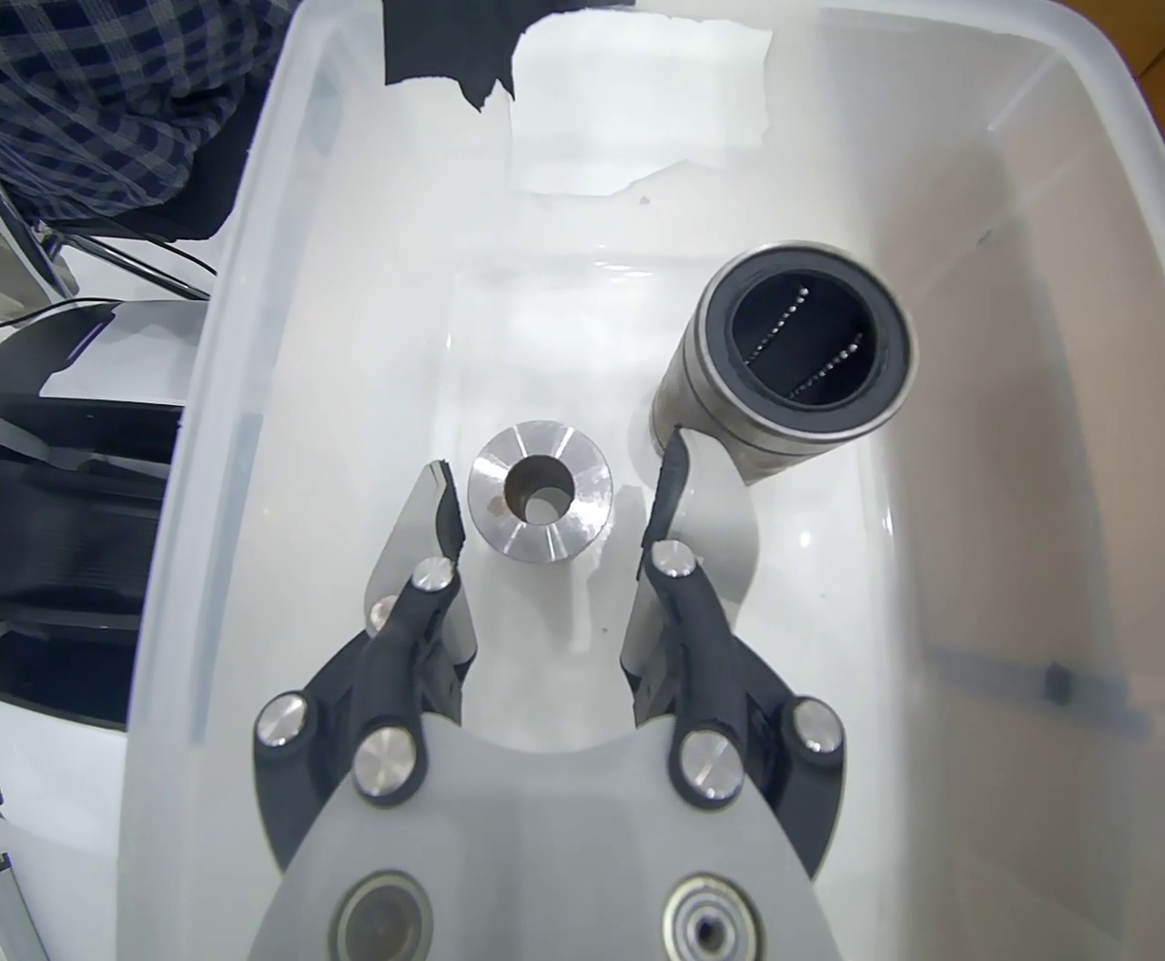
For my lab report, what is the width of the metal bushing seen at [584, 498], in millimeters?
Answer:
about 38mm
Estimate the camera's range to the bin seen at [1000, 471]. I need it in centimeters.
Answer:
about 11.2cm
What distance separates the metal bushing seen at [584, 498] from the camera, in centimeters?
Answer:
about 11.1cm
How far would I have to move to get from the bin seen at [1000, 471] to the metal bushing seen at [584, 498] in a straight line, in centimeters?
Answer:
about 11.7cm
